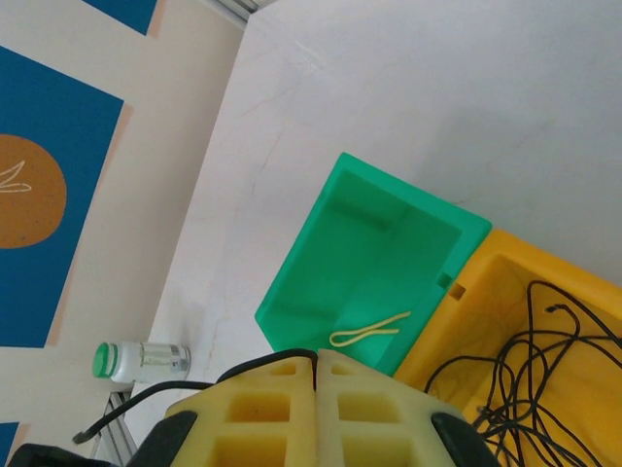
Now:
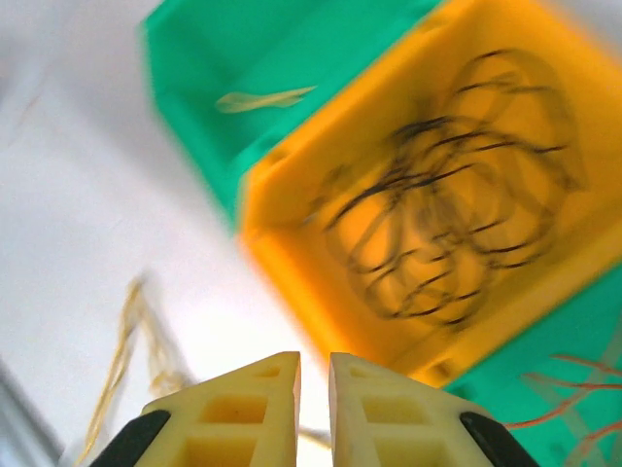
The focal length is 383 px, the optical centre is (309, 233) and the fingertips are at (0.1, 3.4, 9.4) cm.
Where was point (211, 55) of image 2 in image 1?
[312, 312]
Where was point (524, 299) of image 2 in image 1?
out of view
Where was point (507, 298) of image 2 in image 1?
out of view
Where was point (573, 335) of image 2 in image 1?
out of view
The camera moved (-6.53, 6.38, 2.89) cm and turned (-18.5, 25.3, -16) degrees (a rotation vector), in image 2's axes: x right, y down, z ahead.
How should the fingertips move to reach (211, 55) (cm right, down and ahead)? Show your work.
Same point in image 1: (312, 312)
Lens distortion: small
Corrected for the turn = (312, 312) rotated by (18.5, -25.3, 16) degrees = (127, 160)
Disparity in y = 160 - 55 = 105 px
Pixels from centre = 160 - 233 = -73 px
Depth = (focal length · move down - pixels from centre · move ahead) / disparity = (383 · 6.38 - (-73) · 2.89) / 105 = (2443.54 - (-210.97)) / 105 = 2654.51 / 105 = 25.3 cm
Right of the camera = (x - centre x) · depth / focal length = (211 - 309) · 25.3 / 383 = -6.5 cm
Down from the camera = (y - centre y) · depth / focal length = (55 - 233) · 25.3 / 383 = -11.8 cm
Offset = (right, down, depth) - fingertips = (-6.5, -11.8, 25.3) - (0.1, 3.4, 9.4) = (-6.6, -15.2, 15.9) cm
Between the fingers? no
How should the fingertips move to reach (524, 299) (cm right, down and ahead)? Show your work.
Same point in image 1: out of view, so can't triangulate
Estimated depth ≈ 13.8 cm
Right of the camera = (x - centre x) · depth / focal length = (524 - 309) · 13.8 / 383 = 7.7 cm
Down from the camera = (y - centre y) · depth / focal length = (299 - 233) · 13.8 / 383 = 2.4 cm
Offset = (right, down, depth) - fingertips = (7.7, 2.4, 13.8) - (0.1, 3.4, 9.4) = (7.6, -1.0, 4.4) cm
Between the fingers? no
